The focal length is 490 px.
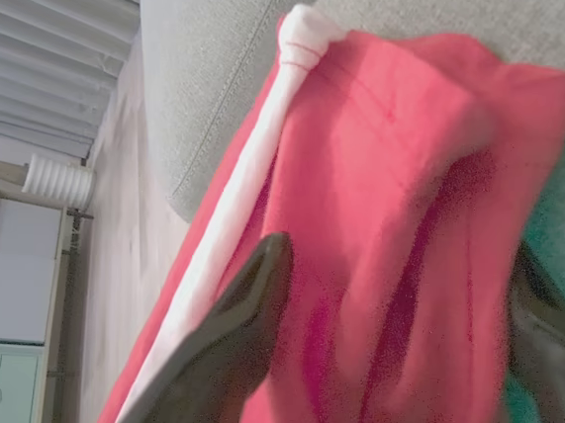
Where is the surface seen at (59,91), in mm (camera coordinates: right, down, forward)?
(-1521, -840, 3749)

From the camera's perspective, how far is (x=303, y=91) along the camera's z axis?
133 mm

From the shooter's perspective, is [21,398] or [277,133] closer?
[277,133]

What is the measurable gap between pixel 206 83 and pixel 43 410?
213.4cm

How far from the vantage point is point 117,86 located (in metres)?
3.67

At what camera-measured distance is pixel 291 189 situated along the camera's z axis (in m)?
0.13

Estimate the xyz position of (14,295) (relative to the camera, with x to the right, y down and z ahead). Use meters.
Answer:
(-1.204, 0.383, 2.502)

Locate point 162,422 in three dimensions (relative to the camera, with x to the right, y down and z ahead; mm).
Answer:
(-16, 29, 71)

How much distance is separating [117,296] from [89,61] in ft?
7.05

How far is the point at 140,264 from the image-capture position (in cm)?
194.5

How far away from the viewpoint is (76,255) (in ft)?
10.81

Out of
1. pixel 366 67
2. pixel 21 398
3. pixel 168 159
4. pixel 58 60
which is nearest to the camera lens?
pixel 366 67

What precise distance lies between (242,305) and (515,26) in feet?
0.28

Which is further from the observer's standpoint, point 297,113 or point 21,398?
point 21,398

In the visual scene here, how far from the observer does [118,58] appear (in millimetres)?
3668

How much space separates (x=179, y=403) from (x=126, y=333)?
193.6 cm

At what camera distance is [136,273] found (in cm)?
196.8

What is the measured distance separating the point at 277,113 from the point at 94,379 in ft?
7.42

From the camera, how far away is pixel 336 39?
132 mm

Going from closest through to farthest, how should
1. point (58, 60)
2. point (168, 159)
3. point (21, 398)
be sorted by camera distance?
point (168, 159)
point (21, 398)
point (58, 60)

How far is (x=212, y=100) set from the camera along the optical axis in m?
0.47

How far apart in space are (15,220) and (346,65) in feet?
10.03

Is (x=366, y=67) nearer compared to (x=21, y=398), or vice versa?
(x=366, y=67)
